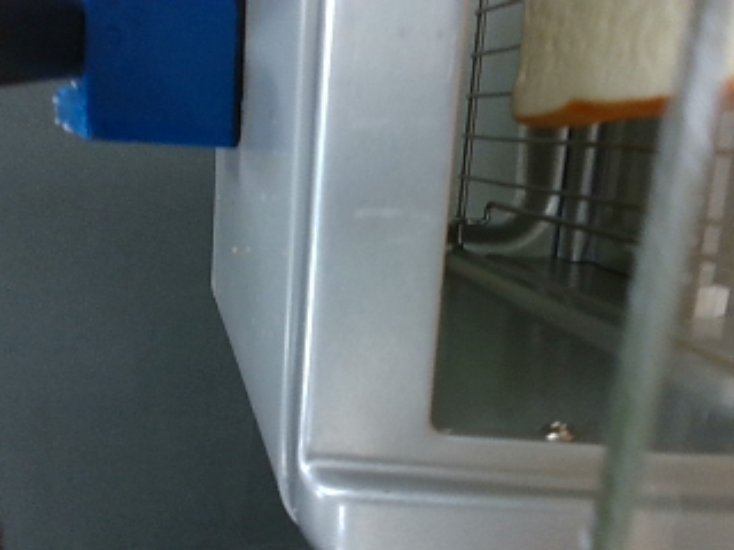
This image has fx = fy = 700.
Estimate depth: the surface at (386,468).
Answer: About 0.124 m
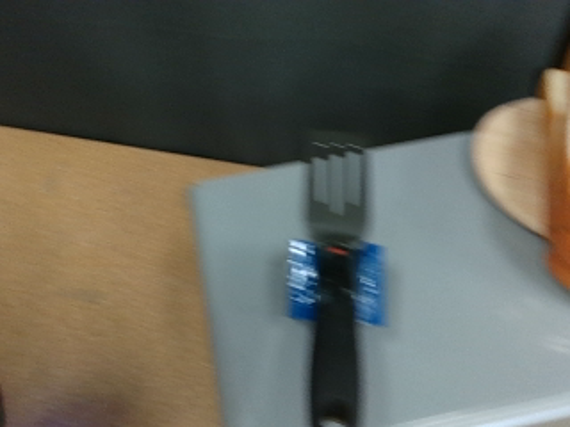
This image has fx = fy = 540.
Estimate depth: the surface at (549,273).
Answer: About 0.327 m
